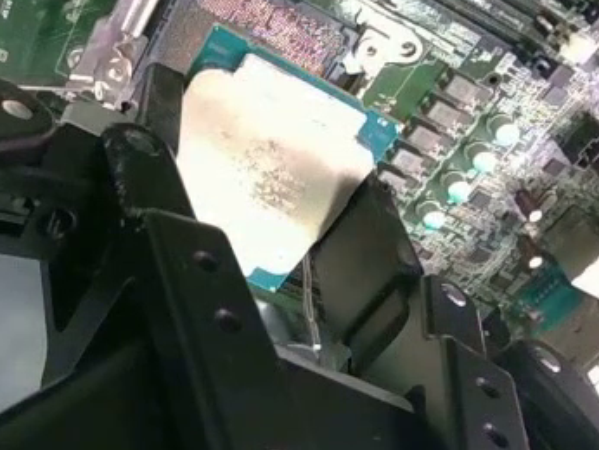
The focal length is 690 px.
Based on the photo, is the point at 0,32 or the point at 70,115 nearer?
the point at 70,115

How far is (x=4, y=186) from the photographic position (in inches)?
3.81

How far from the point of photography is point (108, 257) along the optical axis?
93mm

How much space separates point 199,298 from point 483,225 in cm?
21.2

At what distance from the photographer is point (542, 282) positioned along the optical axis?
289 mm

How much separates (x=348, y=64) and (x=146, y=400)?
0.578 feet

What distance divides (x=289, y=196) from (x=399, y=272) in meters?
0.030

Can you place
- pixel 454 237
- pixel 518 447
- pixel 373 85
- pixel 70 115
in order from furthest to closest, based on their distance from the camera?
pixel 454 237 > pixel 373 85 > pixel 70 115 > pixel 518 447

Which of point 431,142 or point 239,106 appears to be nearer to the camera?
point 239,106

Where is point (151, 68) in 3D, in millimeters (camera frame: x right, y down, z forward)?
(-30, -32, 136)

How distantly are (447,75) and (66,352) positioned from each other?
0.176m

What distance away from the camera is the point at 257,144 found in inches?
5.44

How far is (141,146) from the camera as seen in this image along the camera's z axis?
111mm

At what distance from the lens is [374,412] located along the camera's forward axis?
92 mm

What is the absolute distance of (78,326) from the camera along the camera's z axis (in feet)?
0.315

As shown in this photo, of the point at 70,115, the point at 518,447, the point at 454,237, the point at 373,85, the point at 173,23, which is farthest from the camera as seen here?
the point at 454,237

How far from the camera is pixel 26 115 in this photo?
0.099 meters

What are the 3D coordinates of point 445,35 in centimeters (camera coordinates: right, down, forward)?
(4.8, -6.2, 22.9)

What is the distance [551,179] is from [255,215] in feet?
0.518

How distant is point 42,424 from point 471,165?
21.6 cm

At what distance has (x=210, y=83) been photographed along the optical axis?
0.134 m

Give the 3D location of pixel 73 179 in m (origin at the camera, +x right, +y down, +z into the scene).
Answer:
(-0.035, -0.007, 0.104)

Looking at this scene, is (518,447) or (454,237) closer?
(518,447)
